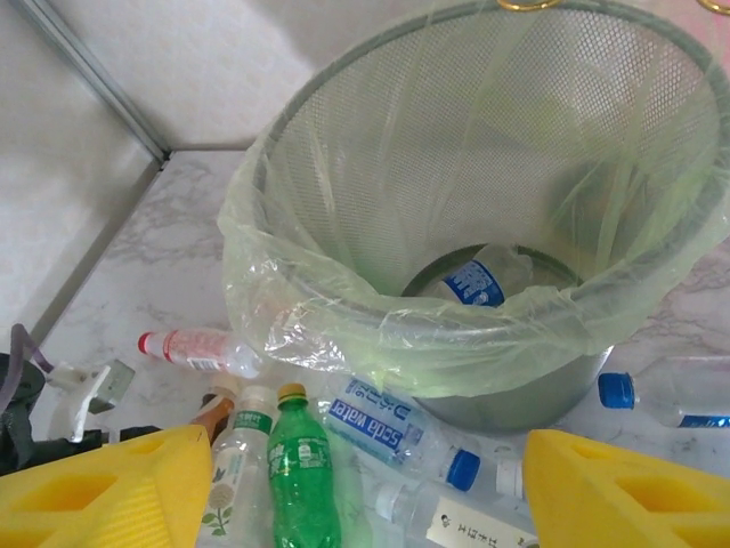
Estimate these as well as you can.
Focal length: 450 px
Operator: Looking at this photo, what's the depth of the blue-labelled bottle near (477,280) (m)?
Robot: 0.454 metres.
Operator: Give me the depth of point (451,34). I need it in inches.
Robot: 12.8 inches.
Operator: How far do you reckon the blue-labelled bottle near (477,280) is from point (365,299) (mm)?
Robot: 264 millimetres.
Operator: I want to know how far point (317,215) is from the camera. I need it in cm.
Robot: 33.0 centimetres.
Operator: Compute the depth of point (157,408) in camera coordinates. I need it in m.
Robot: 0.559 metres.
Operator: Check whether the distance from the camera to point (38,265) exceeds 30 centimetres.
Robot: Yes.
